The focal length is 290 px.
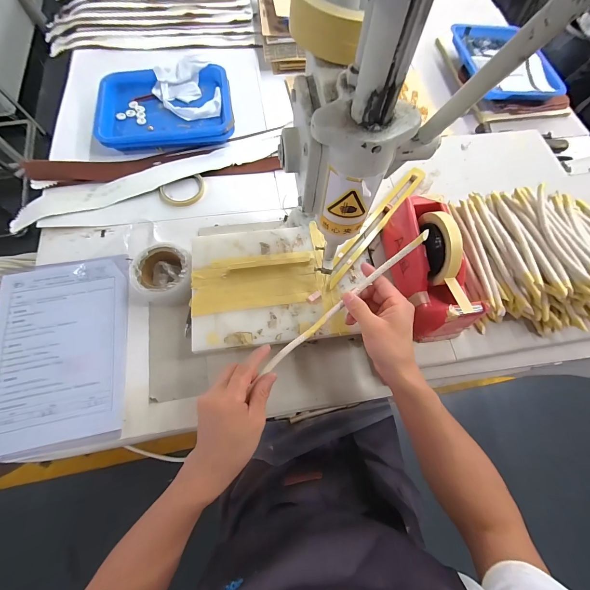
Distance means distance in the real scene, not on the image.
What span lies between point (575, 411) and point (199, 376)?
2170 millimetres

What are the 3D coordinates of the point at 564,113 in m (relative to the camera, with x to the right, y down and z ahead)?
(0.660, -0.444, 0.704)

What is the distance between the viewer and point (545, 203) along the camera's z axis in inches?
17.18

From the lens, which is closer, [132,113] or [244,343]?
[244,343]

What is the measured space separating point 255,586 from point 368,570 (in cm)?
10.5

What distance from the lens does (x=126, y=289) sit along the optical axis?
0.51 m

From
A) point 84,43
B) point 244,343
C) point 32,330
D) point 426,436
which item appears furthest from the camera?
point 84,43

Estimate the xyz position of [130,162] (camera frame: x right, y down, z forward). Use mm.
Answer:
(-351, -284, 614)

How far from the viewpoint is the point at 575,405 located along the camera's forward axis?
5.370ft

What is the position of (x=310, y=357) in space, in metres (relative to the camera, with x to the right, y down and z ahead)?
(0.026, 0.106, 0.484)

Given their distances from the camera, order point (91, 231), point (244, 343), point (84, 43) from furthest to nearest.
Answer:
point (84, 43), point (91, 231), point (244, 343)

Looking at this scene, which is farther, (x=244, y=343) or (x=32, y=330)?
(x=32, y=330)

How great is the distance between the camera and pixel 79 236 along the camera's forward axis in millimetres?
538

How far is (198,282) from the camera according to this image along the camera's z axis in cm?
45.4

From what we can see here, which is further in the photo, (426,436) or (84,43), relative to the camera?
(84,43)

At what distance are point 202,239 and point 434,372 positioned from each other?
451 mm

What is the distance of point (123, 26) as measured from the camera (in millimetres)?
754

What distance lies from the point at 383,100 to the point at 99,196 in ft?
1.91

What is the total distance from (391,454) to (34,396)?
24.96 inches

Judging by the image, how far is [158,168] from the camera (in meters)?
0.59

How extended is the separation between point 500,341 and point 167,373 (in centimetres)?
51.9

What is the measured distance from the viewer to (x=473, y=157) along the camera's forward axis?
1.900ft

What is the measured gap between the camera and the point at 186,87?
0.65 meters
